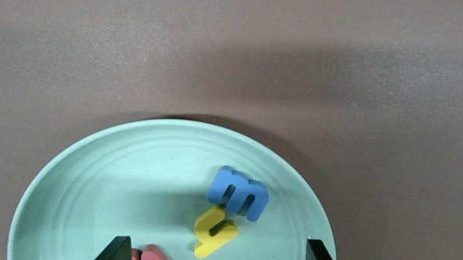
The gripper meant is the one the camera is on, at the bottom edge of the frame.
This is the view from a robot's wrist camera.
Is the separation between the green plate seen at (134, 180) and the tool tip below 20cm? Write 1 for yes and 0 for no.
=> 1
